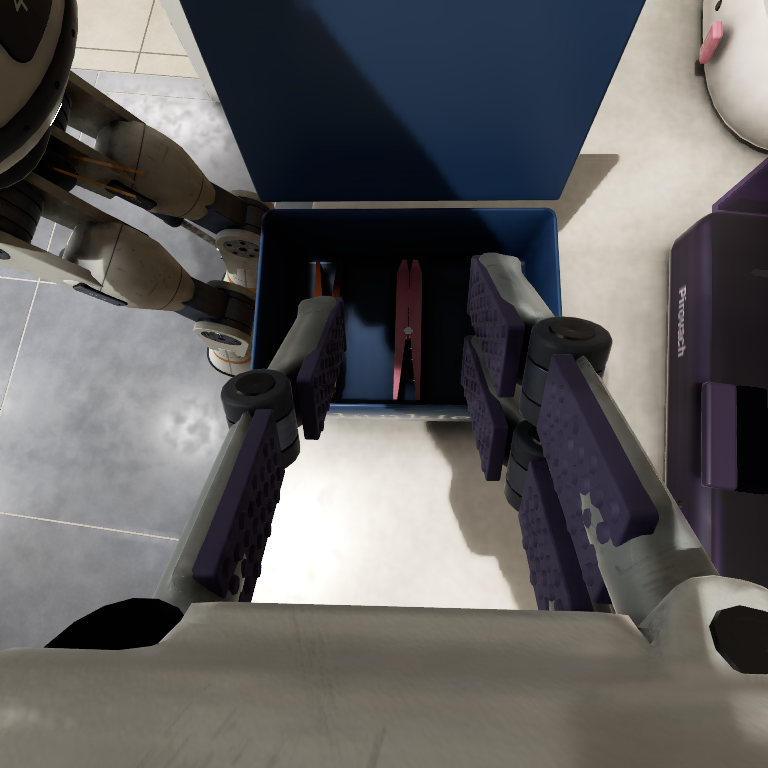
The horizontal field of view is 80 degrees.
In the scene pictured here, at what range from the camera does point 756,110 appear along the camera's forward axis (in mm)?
288

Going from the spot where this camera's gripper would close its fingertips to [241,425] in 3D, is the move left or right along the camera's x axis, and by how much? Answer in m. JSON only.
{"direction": "left", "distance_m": 0.034}

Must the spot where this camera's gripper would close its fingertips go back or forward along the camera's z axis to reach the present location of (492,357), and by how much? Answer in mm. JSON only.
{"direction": "back", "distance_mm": 23}

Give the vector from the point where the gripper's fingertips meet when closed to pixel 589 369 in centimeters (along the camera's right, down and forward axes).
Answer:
(2.9, 0.7, -5.2)

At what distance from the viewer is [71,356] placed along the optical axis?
1.198 meters

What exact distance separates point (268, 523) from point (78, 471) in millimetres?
1304

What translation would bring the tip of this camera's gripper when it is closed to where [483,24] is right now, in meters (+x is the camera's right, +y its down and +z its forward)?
(0.030, -0.119, 0.033)

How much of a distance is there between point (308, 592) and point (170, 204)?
623mm

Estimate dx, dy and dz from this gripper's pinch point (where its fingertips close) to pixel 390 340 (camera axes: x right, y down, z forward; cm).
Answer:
(-0.2, -1.9, 16.4)

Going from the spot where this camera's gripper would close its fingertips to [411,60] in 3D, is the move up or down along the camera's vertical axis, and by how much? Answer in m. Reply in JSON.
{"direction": "up", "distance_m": 0.115}

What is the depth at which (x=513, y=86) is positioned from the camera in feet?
0.603

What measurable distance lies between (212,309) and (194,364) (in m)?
0.510

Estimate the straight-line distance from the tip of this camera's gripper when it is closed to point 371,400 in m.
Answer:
0.159

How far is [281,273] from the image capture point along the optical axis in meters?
0.284

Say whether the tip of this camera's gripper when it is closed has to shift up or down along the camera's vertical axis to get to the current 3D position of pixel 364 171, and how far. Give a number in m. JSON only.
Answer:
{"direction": "up", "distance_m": 0.096}

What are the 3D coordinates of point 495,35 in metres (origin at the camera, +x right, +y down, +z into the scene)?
(0.041, -0.127, 0.166)

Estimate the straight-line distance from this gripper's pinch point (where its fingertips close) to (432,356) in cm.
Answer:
16.3

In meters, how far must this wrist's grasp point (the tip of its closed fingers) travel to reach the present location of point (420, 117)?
0.127

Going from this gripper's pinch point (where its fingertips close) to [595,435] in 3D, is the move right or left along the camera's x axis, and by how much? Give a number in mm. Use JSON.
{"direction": "right", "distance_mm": 23}

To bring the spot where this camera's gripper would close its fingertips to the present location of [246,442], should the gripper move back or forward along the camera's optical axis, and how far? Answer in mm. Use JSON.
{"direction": "back", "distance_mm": 47}
